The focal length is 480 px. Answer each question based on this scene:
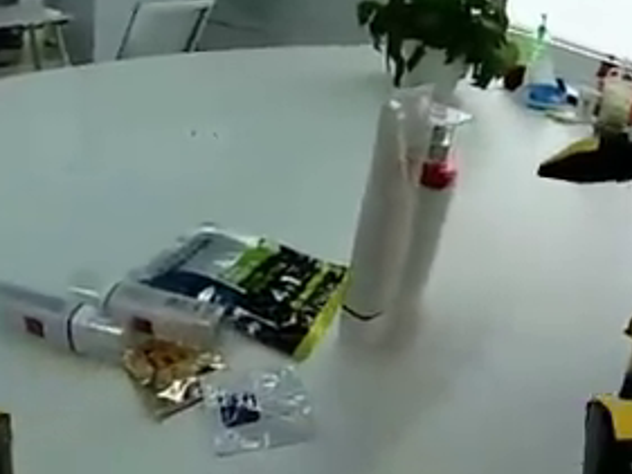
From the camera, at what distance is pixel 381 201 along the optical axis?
277mm

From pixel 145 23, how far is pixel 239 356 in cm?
112.9

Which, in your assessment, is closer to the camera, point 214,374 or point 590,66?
point 214,374

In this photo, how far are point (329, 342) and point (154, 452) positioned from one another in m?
0.150

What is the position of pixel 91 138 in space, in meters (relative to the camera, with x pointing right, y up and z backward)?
(-0.321, 0.137, -0.617)

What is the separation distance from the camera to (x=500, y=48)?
96.3 cm

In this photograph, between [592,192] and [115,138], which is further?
[592,192]

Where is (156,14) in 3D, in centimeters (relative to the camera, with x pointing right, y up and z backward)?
(-43.9, 60.7, -115.8)

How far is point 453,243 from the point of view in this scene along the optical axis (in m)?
0.492

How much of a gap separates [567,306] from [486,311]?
0.306ft

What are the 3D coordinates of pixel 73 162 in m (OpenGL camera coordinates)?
(-0.306, 0.089, -0.542)

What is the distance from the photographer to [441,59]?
3.296ft

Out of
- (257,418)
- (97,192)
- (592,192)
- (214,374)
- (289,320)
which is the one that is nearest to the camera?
(257,418)

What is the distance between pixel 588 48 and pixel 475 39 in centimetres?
160.5

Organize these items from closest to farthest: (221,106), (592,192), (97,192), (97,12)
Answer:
(97,192) < (592,192) < (221,106) < (97,12)

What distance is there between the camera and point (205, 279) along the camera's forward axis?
0.378 meters

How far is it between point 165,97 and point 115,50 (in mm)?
2163

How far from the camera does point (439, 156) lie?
12.20 inches

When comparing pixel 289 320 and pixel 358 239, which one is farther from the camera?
pixel 289 320

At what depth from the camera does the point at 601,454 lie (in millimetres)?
84

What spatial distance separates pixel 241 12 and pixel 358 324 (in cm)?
352.1

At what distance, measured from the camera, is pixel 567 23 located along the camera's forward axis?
203.8 cm

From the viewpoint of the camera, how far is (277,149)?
655mm
